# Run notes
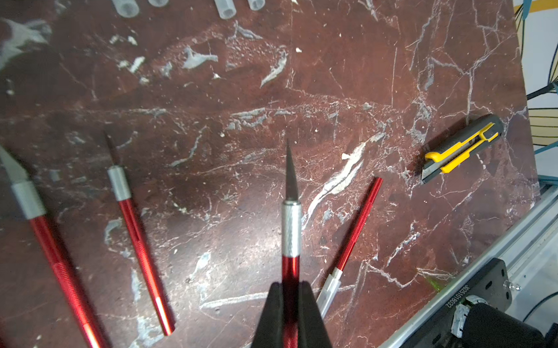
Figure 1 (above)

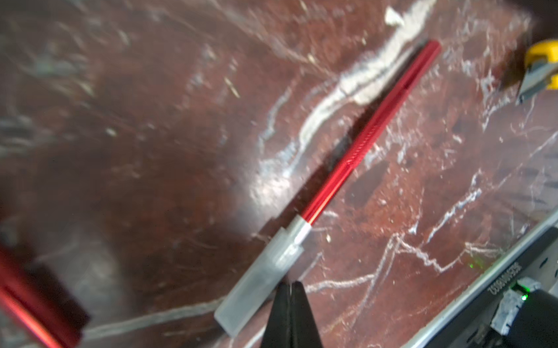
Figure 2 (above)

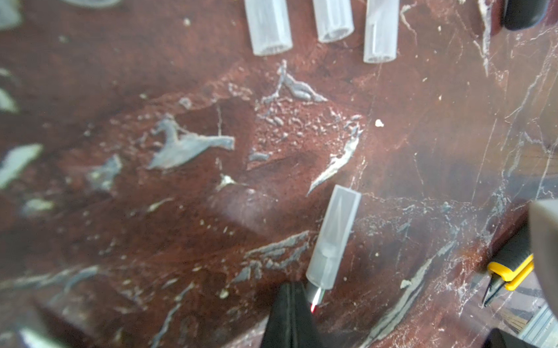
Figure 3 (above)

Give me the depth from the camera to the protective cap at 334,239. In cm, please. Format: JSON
{"answer_cm": 9.9}
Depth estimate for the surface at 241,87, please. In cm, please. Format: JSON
{"answer_cm": 7.5}
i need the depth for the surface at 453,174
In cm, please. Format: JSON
{"answer_cm": 14.1}
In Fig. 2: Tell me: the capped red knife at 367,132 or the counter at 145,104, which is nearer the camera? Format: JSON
{"answer": "counter"}
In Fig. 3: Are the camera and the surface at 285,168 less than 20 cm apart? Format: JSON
{"answer": true}
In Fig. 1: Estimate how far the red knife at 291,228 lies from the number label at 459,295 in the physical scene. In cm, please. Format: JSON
{"answer_cm": 32.3}
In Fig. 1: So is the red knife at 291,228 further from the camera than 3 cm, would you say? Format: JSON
{"answer": true}
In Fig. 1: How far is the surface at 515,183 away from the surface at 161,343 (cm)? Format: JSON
{"answer_cm": 48.5}
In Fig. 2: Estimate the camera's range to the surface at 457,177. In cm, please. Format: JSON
{"answer_cm": 13.6}
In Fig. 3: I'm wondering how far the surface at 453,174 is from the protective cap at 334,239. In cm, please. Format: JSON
{"answer_cm": 10.3}
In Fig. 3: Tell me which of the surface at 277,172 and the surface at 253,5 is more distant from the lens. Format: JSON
{"answer": "surface at 277,172"}
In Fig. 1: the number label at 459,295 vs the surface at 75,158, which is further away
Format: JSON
{"answer": "number label at 459,295"}
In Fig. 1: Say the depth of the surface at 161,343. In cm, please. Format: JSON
{"answer_cm": 16.7}
